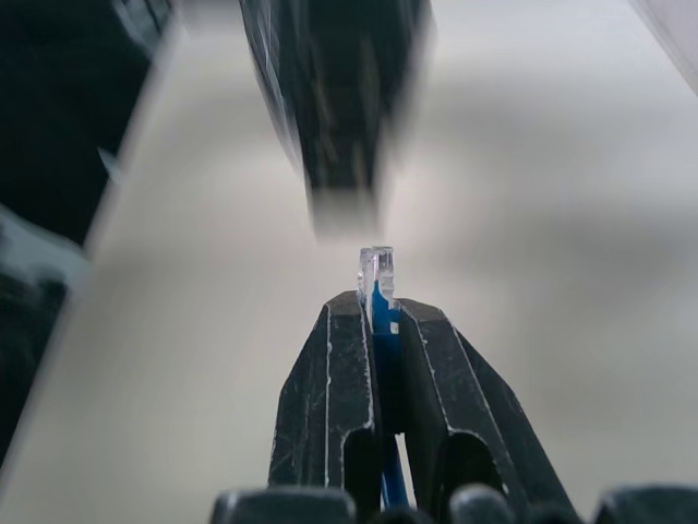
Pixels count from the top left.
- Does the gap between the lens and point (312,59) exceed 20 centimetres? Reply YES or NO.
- NO
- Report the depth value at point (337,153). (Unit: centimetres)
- 10.0 centimetres from the camera.
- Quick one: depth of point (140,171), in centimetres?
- 31.5 centimetres or so.
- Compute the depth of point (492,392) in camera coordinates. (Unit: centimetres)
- I'd estimate 6.4 centimetres.
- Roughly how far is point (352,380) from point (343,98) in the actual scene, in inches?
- That's roughly 2.5 inches.
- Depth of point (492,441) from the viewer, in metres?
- The depth is 0.058 metres.
